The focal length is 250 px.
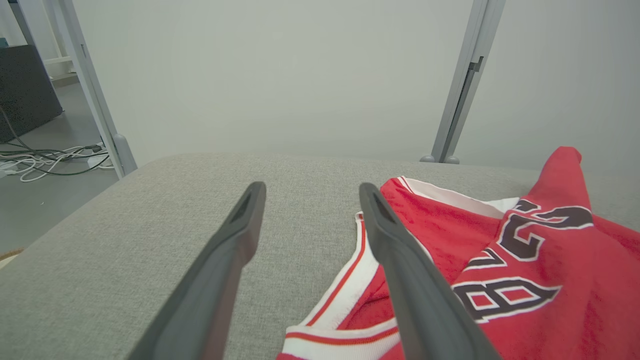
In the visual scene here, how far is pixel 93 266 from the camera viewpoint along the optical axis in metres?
0.21

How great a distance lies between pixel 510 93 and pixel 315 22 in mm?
496

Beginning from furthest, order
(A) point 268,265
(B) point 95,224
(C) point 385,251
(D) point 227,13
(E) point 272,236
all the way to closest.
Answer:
(D) point 227,13
(B) point 95,224
(E) point 272,236
(A) point 268,265
(C) point 385,251

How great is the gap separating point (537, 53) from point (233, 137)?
0.79 meters

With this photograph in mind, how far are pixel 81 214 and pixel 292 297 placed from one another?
0.29 m

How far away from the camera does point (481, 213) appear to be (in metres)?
0.23

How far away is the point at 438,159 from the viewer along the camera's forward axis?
0.69 metres

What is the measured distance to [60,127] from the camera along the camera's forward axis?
1340 millimetres

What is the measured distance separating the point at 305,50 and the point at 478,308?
58.5 centimetres

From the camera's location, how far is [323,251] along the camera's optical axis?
0.23m

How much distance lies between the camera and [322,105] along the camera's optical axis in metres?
0.64

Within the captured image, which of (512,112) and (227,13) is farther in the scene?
(512,112)

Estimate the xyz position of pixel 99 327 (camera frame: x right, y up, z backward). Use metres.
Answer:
(-0.158, -0.111, -0.167)

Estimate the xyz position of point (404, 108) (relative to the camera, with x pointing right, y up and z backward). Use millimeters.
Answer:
(218, 167, -622)

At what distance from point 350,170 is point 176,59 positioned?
1.862 ft

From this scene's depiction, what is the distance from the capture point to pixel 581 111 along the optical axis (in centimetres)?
58.0

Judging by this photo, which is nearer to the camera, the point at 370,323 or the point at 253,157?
the point at 370,323

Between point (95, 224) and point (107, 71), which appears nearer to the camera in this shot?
point (95, 224)

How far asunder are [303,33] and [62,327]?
0.61 metres

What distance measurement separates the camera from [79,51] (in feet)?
2.11

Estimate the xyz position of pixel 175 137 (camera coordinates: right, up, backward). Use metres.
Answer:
(-0.442, 0.112, -0.742)

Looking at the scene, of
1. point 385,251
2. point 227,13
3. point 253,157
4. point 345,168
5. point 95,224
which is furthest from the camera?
point 227,13

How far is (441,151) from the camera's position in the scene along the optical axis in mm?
678
